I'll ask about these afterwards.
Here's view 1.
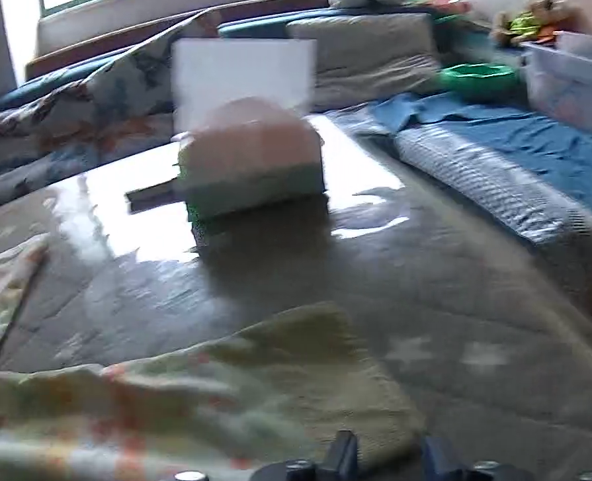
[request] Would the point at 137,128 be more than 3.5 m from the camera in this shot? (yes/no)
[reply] No
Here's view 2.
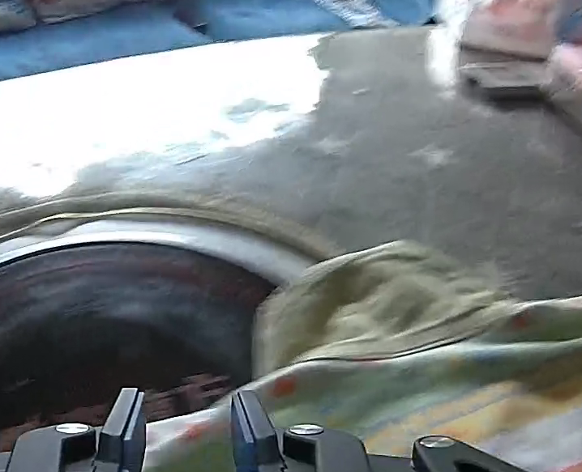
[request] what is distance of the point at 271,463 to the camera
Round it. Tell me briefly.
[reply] Roughly 0.1 m.
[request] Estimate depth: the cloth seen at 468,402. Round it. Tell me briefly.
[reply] Somewhere near 0.2 m.
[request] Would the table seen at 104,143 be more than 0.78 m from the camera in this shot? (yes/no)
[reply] No
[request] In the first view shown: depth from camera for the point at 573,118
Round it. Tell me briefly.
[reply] Maybe 1.4 m.
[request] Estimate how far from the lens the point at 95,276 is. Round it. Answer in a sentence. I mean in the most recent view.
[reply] Its depth is about 0.3 m.
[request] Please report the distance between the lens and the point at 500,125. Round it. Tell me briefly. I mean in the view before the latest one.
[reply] About 1.4 m from the camera.
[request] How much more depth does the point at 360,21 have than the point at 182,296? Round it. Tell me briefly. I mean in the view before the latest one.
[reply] 1.6 m.
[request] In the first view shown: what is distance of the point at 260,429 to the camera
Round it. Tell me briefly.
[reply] About 0.2 m.
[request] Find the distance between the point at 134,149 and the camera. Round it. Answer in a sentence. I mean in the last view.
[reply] The point at 134,149 sits about 0.4 m away.
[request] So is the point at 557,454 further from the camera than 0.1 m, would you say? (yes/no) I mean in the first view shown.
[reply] Yes
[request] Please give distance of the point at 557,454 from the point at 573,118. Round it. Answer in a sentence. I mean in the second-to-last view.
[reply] My estimate is 1.5 m.
